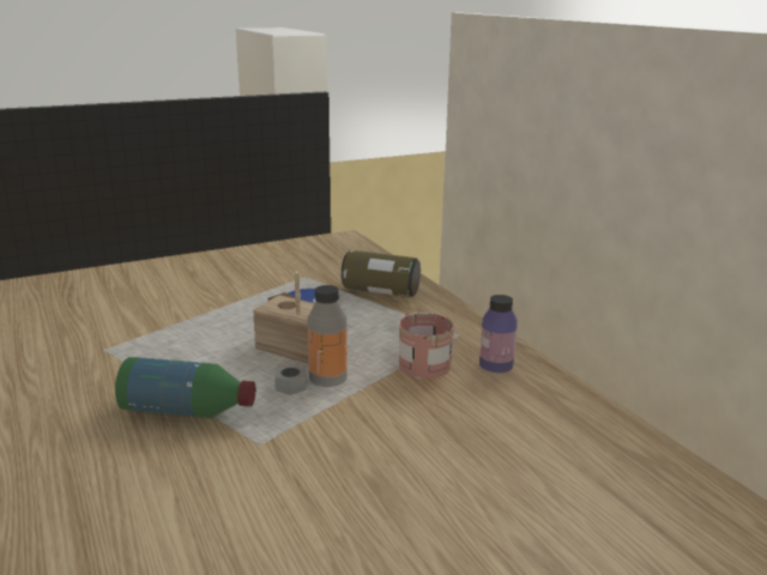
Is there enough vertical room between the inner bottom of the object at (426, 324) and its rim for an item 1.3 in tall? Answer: Yes
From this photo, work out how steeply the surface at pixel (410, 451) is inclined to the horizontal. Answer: 0 deg
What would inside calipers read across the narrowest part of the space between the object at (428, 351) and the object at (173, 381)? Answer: 8.0 in
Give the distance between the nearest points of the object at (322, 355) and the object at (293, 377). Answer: 0.2 in
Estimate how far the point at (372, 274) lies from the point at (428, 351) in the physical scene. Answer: 10.9 in
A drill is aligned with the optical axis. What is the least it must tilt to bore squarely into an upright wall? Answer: 22 deg
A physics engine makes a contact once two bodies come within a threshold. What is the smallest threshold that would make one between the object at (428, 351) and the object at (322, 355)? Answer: 2.8 in
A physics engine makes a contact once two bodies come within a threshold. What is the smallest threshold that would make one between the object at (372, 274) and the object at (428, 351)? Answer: 5.6 in
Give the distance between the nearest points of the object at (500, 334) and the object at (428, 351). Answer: 1.5 in
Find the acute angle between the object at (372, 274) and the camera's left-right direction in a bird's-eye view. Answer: 17 deg
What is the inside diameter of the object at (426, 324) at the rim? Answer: 2.8 in
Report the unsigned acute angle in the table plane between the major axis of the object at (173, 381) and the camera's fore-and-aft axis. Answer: 82 deg
